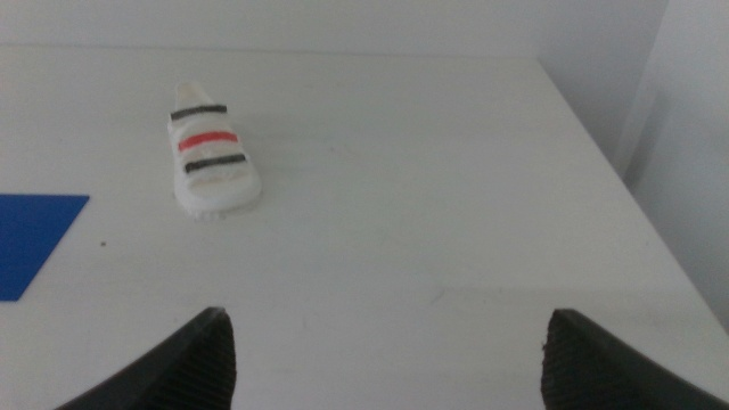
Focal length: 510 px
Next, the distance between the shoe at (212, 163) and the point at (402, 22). 33.9 cm
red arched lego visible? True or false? False
